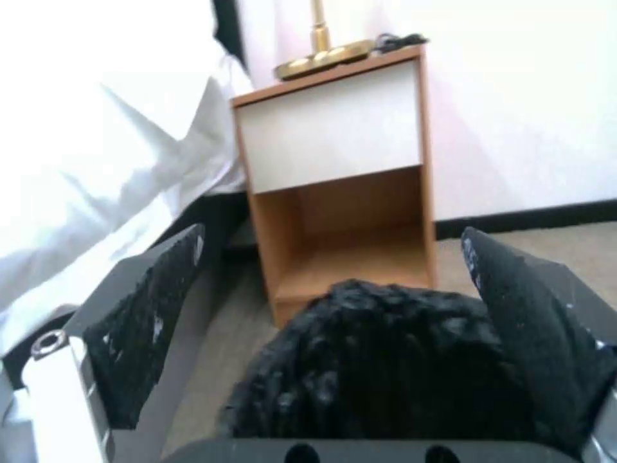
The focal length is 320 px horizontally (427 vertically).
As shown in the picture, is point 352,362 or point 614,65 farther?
point 614,65

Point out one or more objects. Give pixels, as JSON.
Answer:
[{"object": "black bag", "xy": [385, 373]}]

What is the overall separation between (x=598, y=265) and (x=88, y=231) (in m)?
0.983

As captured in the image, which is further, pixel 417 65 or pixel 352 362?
pixel 417 65

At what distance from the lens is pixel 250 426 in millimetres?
256

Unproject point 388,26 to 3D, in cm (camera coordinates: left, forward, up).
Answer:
(-21.4, 83.9, 41.6)

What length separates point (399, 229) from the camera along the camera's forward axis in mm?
901

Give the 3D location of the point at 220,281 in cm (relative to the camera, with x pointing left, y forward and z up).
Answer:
(29.8, 105.1, -12.3)

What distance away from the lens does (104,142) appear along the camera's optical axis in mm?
390

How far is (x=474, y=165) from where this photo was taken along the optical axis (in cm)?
87.6

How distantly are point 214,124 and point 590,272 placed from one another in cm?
83.7

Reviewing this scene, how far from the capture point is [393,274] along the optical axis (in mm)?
733

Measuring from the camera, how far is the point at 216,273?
1.014 m

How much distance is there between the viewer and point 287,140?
652 mm

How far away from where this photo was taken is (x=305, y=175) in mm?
667

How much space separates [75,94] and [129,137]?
0.068 metres

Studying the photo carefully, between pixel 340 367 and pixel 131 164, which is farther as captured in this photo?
pixel 131 164

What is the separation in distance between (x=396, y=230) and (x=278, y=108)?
0.453 meters
